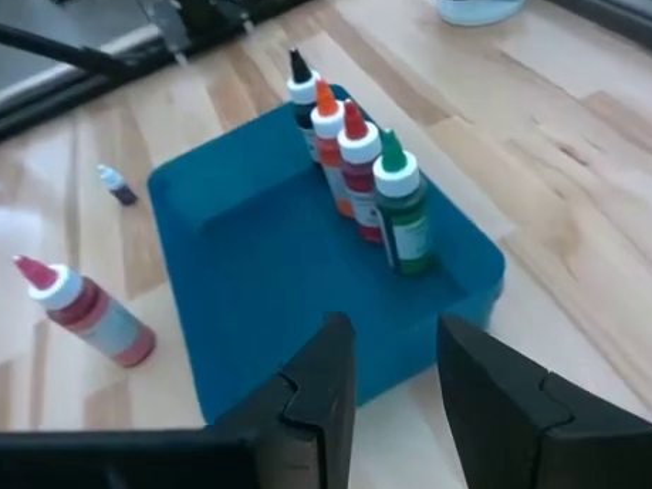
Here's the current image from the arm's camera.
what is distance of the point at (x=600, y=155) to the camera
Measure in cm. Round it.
About 36 centimetres from the camera.
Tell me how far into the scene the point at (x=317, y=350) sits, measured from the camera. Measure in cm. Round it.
Approximately 9 centimetres.
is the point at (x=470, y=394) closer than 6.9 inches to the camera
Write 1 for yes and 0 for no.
1
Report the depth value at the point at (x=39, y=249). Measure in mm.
The point at (x=39, y=249) sits about 496 millimetres away.
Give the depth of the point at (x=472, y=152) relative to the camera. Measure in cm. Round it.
41 centimetres, roughly.
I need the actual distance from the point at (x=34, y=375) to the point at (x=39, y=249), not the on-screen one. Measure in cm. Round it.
Around 16 centimetres, point to point.
